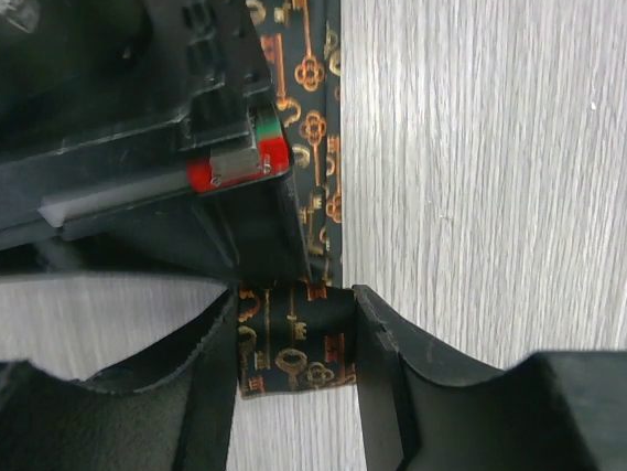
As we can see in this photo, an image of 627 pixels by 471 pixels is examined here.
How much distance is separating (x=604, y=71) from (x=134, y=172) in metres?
0.183

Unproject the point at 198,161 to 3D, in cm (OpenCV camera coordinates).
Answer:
(-2.1, -1.4, 8.1)

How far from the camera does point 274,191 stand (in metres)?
0.099

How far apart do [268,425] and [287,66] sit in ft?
0.502

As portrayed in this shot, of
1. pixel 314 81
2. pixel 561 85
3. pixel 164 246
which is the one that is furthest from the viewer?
pixel 561 85

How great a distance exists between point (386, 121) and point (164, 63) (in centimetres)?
10.2

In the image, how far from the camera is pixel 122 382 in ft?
0.219

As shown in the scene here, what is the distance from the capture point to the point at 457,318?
19.2 cm

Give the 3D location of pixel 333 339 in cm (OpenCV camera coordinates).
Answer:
(0.6, 3.1, 12.9)

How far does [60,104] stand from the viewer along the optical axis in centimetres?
7.6

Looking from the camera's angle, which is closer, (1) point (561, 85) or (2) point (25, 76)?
(2) point (25, 76)

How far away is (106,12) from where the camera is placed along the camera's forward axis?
7.6 cm

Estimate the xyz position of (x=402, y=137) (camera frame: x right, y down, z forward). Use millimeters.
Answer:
(35, -38, 169)

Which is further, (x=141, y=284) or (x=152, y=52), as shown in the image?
(x=141, y=284)

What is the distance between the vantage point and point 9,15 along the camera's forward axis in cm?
6.4

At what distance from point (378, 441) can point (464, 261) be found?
11.1cm

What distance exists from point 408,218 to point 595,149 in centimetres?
8.3

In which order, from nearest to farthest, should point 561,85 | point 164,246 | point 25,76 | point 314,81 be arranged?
point 25,76, point 164,246, point 314,81, point 561,85

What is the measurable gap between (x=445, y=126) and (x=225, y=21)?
10.3 cm

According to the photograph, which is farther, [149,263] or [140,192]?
[149,263]

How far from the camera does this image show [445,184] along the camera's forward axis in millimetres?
176

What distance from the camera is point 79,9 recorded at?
7.2 centimetres

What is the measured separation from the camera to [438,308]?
0.190 m
